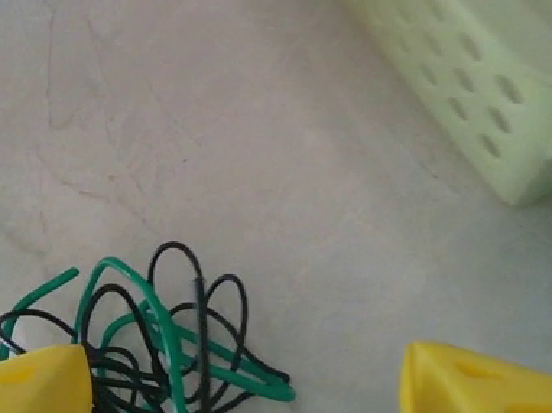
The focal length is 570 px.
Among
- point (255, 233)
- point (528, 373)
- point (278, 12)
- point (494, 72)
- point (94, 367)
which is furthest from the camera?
point (278, 12)

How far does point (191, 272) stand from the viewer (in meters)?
0.187

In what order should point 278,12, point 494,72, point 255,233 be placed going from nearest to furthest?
point 494,72, point 255,233, point 278,12

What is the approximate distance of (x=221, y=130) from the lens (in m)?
0.204

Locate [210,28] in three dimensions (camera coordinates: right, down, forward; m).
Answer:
(-0.026, -0.072, 0.223)

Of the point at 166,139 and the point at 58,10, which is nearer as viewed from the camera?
the point at 166,139

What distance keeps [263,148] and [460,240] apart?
7.1 cm

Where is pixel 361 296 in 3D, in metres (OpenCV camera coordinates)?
(0.026, 0.027, 0.177)

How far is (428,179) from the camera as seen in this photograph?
187 millimetres

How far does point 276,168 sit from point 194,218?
0.109 ft

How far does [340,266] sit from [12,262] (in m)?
0.114

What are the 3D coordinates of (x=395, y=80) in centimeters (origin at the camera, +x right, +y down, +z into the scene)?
(4.2, -4.5, 20.2)

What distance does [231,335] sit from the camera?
0.577 feet

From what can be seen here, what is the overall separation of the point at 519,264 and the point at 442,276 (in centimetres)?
2.2

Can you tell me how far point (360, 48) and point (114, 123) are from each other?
0.097 m

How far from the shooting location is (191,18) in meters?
0.226

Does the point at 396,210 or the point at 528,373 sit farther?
the point at 396,210

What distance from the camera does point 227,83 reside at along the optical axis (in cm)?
21.2

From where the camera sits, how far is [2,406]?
7.1cm

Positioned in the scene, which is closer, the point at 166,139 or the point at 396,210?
the point at 396,210

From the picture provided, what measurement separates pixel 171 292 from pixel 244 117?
67 millimetres

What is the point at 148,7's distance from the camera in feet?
0.759

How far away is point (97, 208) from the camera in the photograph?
0.200 m
